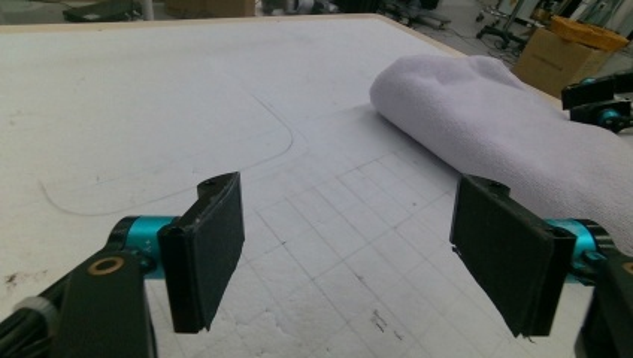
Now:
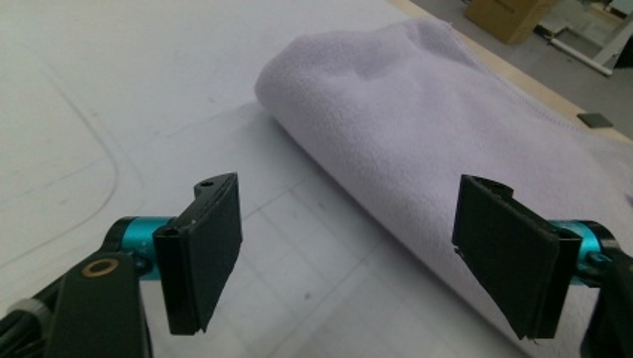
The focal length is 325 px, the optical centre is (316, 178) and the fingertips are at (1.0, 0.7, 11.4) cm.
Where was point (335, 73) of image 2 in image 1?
[425, 77]
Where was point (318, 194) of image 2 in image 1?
[413, 156]
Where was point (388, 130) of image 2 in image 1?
[464, 109]
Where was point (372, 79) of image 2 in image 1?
[447, 85]
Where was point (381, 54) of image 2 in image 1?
[452, 71]
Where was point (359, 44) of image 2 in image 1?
[438, 62]
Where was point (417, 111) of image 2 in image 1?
[480, 103]
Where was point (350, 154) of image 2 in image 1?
[439, 120]
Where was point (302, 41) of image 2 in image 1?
[403, 58]
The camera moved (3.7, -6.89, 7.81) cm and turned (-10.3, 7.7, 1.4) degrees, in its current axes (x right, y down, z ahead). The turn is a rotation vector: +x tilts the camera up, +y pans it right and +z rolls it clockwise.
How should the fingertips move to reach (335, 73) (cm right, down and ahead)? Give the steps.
In image 1: (425, 77)
Lens distortion: small
Corrected for the turn = (425, 77) rotated by (10.3, -7.7, -1.4) degrees = (381, 11)
Disparity in y = 11 - 73 = -62 px
Pixels from centre = 11 - 178 = -167 px
Depth = (focal length * move down - pixels from centre * move ahead) / disparity = (325 * (-6.89) - (-167) * 7.81) / (-62) = (-2239.25 - (-1304.27)) / (-62) = -934.98 / (-62) = 15.1 cm
Right of the camera = (x - centre x) * depth / focal length = (335 - 316) * 15.1 / 325 = 0.9 cm
Down from the camera = (y - centre y) * depth / focal length = (73 - 178) * 15.1 / 325 = -4.9 cm
From the fingertips = (right, down, depth) - fingertips = (0.9, -4.9, 15.1) - (1.0, 0.7, 11.4) = (-0.1, -5.6, 3.7) cm
Would the fingertips close on that exact spot? no
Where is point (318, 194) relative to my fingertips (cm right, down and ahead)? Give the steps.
In image 1: (413, 156)
Lens distortion: small
Corrected for the turn = (413, 156) rotated by (10.3, -7.7, -1.4) degrees = (368, 96)
Disparity in y = 96 - 194 = -98 px
Pixels from centre = 96 - 178 = -82 px
Depth = (focal length * move down - pixels from centre * move ahead) / disparity = (325 * (-6.89) - (-82) * 7.81) / (-98) = (-2239.25 - (-640.42)) / (-98) = -1598.83 / (-98) = 16.3 cm
Right of the camera = (x - centre x) * depth / focal length = (318 - 316) * 16.3 / 325 = 0.1 cm
Down from the camera = (y - centre y) * depth / focal length = (194 - 178) * 16.3 / 325 = 0.8 cm
From the fingertips = (right, down, depth) - fingertips = (0.1, 0.8, 16.3) - (1.0, 0.7, 11.4) = (-0.9, 0.1, 4.9) cm
Would the fingertips close on that exact spot? no
